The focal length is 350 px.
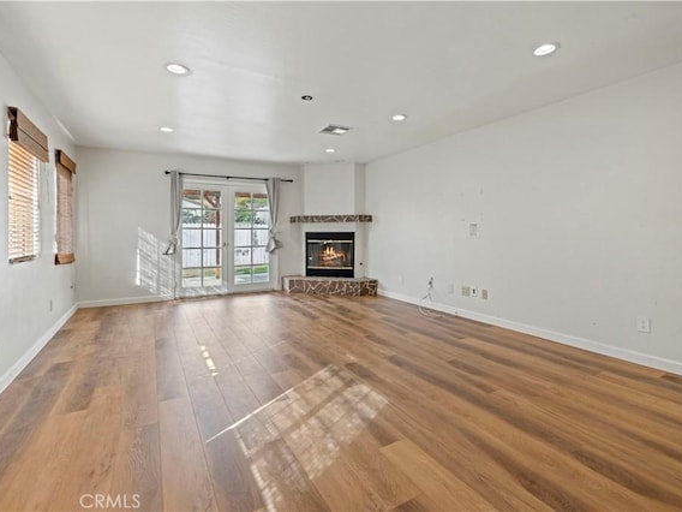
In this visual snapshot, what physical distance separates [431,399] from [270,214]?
5.09 meters

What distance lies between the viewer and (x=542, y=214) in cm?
377

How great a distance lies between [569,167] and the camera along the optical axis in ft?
11.5

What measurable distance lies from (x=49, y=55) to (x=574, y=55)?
394 centimetres

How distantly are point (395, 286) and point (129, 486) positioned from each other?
487 centimetres

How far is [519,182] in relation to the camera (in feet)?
13.1

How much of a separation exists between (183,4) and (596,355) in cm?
420

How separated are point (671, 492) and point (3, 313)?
408 centimetres

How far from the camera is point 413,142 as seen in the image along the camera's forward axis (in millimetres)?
5180

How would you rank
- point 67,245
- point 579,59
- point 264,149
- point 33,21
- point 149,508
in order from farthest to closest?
point 264,149
point 67,245
point 579,59
point 33,21
point 149,508

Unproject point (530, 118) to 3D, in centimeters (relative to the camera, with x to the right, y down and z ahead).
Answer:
(205, -149, 385)

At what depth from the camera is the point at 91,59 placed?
8.88 ft

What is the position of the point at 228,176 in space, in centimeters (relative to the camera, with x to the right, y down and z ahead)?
(-202, -144, 637)

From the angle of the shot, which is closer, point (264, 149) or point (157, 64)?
point (157, 64)

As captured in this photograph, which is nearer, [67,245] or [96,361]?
[96,361]

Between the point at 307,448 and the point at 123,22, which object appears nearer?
the point at 307,448

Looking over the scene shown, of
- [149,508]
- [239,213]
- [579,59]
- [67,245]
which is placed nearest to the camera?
[149,508]

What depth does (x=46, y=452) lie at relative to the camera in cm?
178

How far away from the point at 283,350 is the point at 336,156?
152 inches

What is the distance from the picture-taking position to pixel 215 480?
5.20 feet

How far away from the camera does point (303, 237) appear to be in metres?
6.96

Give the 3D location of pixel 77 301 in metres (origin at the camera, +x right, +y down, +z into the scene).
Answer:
(-3.91, 0.67, 5.24)

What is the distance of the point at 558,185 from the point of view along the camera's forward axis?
3614mm
